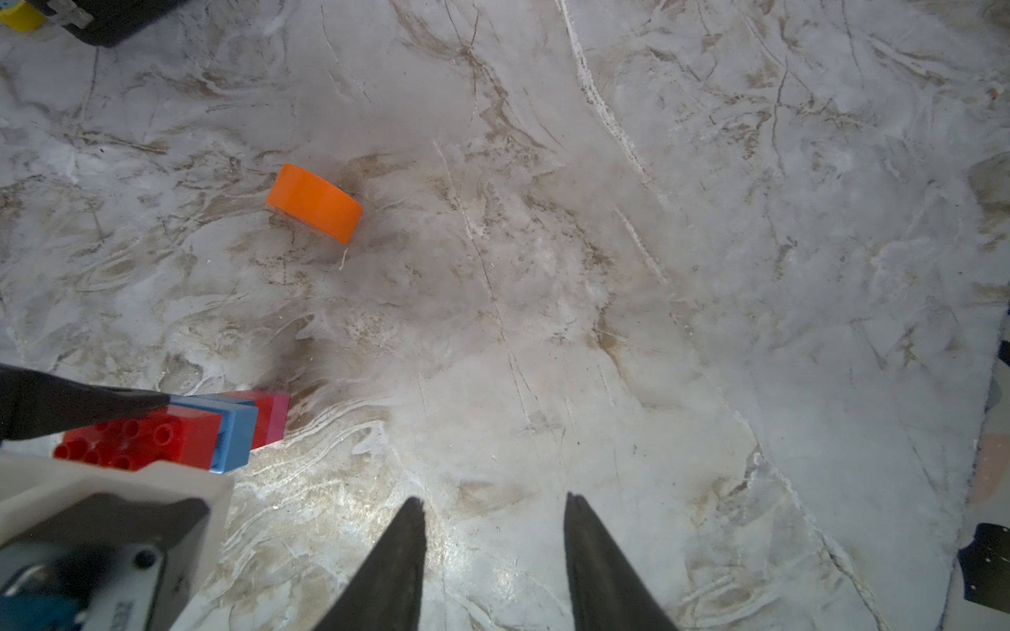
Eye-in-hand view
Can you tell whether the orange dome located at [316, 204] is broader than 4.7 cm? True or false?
False.
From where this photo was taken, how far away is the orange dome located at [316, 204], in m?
0.257 m.
